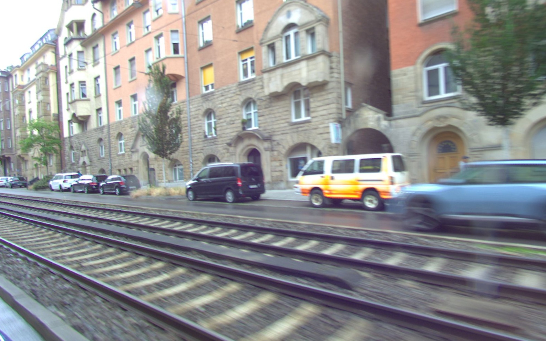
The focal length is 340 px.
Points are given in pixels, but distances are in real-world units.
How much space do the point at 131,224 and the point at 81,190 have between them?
21671 mm

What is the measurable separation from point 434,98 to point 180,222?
11.8 meters

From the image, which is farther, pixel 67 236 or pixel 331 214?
pixel 331 214

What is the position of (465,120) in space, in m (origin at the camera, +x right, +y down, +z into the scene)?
(7.88, -2.00, 13.96)

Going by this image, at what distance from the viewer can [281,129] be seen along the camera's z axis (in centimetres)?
2041

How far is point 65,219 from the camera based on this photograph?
11.8 m

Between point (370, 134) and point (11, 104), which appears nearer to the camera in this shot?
point (370, 134)

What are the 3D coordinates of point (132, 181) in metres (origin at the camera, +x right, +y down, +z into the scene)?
(-10.22, 0.81, 25.22)

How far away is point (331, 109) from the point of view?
18041 mm

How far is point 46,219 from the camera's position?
1250cm

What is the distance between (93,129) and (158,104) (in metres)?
20.5

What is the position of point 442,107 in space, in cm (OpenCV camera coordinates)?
(721, -259, 1457)

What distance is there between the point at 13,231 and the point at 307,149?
13.6 meters

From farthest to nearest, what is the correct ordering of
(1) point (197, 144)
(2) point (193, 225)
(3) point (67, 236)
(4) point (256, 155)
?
(1) point (197, 144) → (4) point (256, 155) → (2) point (193, 225) → (3) point (67, 236)

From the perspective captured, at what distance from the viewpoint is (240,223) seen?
10.1 m

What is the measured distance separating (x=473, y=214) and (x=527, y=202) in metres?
0.96

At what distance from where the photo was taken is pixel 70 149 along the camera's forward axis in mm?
43053

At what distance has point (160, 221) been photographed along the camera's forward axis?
11533 mm

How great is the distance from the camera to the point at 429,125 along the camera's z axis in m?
14.9

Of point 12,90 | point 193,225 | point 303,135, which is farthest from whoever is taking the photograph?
point 12,90

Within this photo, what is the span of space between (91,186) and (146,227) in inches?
819

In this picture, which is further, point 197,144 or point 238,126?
point 197,144

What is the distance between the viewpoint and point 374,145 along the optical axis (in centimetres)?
2105
